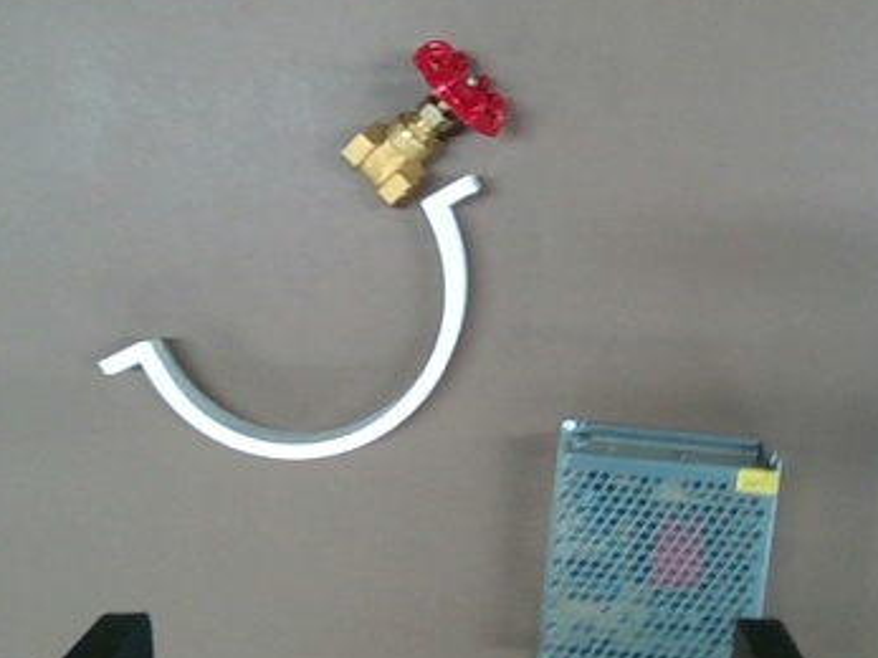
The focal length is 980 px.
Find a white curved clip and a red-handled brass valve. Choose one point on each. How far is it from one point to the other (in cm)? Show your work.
White curved clip: pixel (228, 428), depth ≈ 46.8 cm
Red-handled brass valve: pixel (390, 150), depth ≈ 44.9 cm
Gap across the image ≈ 15.2 cm
Depth gap = 46.8 - 44.9 = 1.9 cm
Distance = sqrt(gap across the image^2 + depth gap^2) = sqrt(15.2^2 + 1.9^2) = 15.3 cm
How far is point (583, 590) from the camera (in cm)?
45.7
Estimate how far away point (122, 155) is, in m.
0.476
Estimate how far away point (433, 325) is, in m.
0.482
